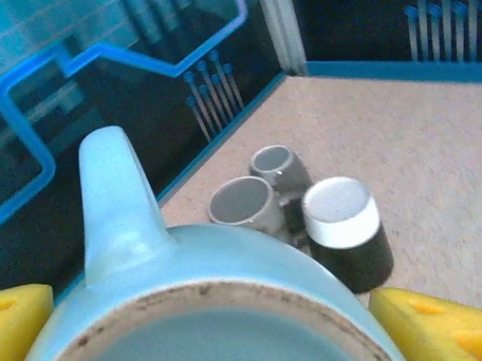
<question>Looking through the camera, which side of the black mug at 343,238 does the light blue mug at 215,316 not sit on, right or left? Answer in JSON.</question>
<answer>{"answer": "right"}</answer>
<question>Which way, right or left, would the black mug at 343,238 travel in the picture if someone kicked it straight away from the light blue mug at 215,316? Answer in JSON.</question>
<answer>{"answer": "right"}</answer>
